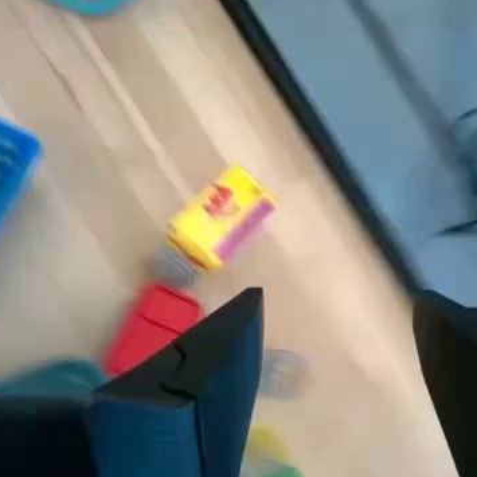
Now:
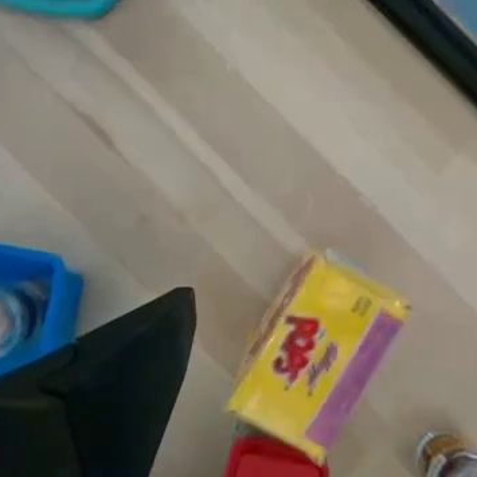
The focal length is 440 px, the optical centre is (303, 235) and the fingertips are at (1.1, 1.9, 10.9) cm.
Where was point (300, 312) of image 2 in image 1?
[222, 183]
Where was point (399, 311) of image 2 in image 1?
[274, 201]
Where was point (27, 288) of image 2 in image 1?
[0, 157]
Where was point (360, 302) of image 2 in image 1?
[255, 190]
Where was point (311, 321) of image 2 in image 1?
[227, 190]
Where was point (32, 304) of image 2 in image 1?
[3, 168]
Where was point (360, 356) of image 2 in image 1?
[250, 216]
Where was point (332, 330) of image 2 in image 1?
[238, 198]
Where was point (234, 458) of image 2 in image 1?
[146, 292]
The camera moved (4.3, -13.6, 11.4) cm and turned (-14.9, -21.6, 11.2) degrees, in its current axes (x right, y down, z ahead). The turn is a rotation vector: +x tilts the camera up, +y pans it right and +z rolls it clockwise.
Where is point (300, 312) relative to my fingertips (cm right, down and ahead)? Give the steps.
Match in image 1: (222, 183)
Lens distortion: small
With the camera's turn undone = (222, 183) rotated by (14.9, 21.6, -11.2) degrees = (369, 62)
Disparity in y = 62 − 312 = -250 px
Pixels from centre = 62 − 235 = -173 px
Depth = (focal length × move down − pixels from centre × move ahead) ÷ disparity = (440 × (-13.6) − (-173) × 11.4) ÷ (-250) = (-5984 − (-1972.2)) ÷ (-250) = -4011.8 ÷ (-250) = 16.0 cm
Right of the camera = (x − centre x) × depth ÷ focal length = (300 − 303) × 16.0 ÷ 440 = -0.1 cm
Down from the camera = (y − centre y) × depth ÷ focal length = (312 − 235) × 16.0 ÷ 440 = 2.8 cm
Offset = (right, down, depth) − fingertips = (-0.1, 2.8, 16.0) − (1.1, 1.9, 10.9) = (-1.2, 0.9, 5.1) cm
Would the fingertips close on that exact spot? no
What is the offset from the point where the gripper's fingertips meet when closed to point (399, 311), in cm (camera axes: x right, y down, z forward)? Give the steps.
Match in image 1: (274, 201)
Lens distortion: small
With the camera's turn undone = (274, 201) rotated by (14.9, 21.6, -11.2) degrees = (428, 65)
Disparity in y = 65 − 311 = -246 px
Pixels from centre = 65 − 235 = -170 px
Depth = (focal length × move down − pixels from centre × move ahead) ÷ disparity = (440 × (-13.6) − (-170) × 11.4) ÷ (-246) = (-5984 − (-1938)) ÷ (-246) = -4046 ÷ (-246) = 16.4 cm
Right of the camera = (x − centre x) × depth ÷ focal length = (399 − 303) × 16.4 ÷ 440 = 3.6 cm
Down from the camera = (y − centre y) × depth ÷ focal length = (311 − 235) × 16.4 ÷ 440 = 2.8 cm
Offset = (right, down, depth) − fingertips = (3.6, 2.8, 16.4) − (1.1, 1.9, 10.9) = (2.5, 0.9, 5.5) cm
Would the fingertips close on that exact spot? no
